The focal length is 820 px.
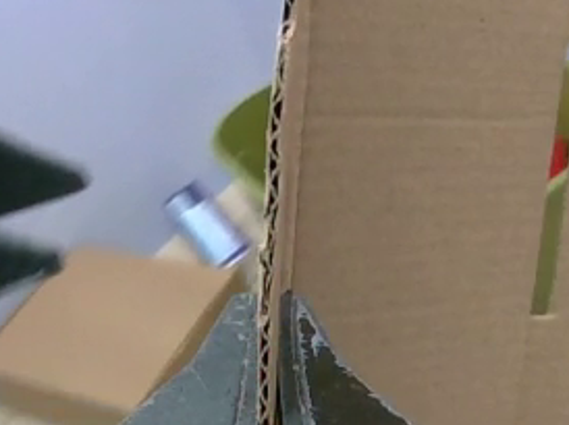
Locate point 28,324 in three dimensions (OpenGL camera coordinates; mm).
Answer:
(-279, -122, -886)

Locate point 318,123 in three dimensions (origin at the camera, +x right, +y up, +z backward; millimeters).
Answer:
(7, 18, -168)

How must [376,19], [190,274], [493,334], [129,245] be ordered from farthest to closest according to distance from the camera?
1. [129,245]
2. [190,274]
3. [493,334]
4. [376,19]

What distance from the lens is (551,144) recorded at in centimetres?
18.7

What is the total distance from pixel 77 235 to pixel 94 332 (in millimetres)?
179

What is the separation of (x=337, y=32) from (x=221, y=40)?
911 mm

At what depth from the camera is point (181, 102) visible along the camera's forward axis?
103.5 centimetres

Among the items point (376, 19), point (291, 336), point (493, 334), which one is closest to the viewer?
point (291, 336)

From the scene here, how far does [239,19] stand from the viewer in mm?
1068

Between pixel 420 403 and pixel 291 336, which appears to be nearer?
pixel 291 336

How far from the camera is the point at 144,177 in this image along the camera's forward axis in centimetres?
101.9

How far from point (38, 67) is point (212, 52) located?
0.240 metres

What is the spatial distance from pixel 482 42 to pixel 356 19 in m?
0.031

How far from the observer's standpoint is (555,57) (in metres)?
0.184

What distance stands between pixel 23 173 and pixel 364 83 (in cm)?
34.0

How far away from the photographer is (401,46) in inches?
6.80

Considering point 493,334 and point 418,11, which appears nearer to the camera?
point 418,11

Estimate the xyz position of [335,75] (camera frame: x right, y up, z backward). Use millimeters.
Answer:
(10, 28, -168)

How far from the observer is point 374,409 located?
9.0 cm

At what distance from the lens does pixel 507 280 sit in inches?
7.53

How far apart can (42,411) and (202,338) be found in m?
0.193

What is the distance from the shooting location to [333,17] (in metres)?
0.166

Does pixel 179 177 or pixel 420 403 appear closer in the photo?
pixel 420 403
